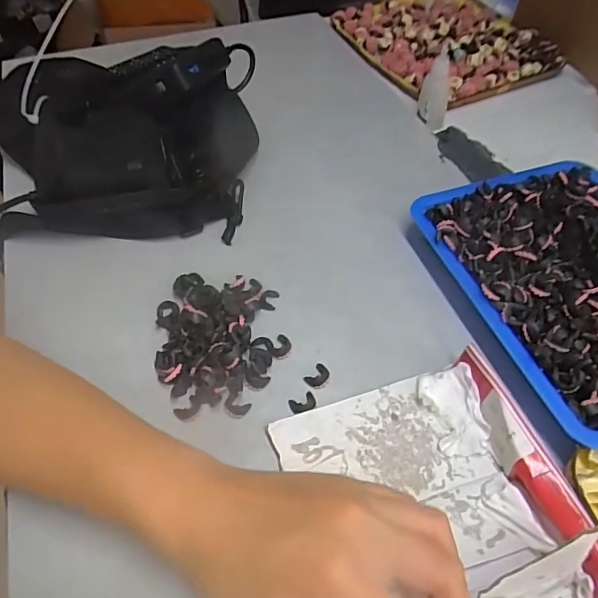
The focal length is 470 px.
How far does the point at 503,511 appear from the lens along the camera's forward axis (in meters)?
0.25

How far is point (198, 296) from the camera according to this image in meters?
0.34

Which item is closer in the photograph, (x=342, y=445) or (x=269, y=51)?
(x=342, y=445)

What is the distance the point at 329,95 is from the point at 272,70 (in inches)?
3.14

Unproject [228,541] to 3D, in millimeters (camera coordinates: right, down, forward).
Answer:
(-30, 105, 205)

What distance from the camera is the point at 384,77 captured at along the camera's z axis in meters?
0.54

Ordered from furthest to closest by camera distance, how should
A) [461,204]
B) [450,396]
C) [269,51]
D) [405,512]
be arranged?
[269,51]
[461,204]
[450,396]
[405,512]

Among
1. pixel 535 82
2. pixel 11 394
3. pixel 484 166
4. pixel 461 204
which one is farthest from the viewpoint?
pixel 535 82

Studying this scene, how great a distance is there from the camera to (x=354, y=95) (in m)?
0.52

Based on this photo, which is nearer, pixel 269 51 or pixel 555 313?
pixel 555 313

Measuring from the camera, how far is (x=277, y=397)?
0.30 meters

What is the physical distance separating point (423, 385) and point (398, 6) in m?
0.54

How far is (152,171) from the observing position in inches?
14.42

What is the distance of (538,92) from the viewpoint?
1.685ft

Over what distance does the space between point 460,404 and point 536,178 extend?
206 mm

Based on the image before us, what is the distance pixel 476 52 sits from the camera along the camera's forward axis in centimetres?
52.4

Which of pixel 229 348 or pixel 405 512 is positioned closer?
pixel 405 512

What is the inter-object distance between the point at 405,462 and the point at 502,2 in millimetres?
668

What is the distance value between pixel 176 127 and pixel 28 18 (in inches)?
76.96

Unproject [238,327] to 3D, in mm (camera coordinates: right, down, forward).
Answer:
(-40, 19, 316)

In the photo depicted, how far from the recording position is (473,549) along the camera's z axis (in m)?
0.24

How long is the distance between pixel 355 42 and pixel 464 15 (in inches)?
5.63

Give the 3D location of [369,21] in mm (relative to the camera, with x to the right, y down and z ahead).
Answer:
(92, -358, 608)
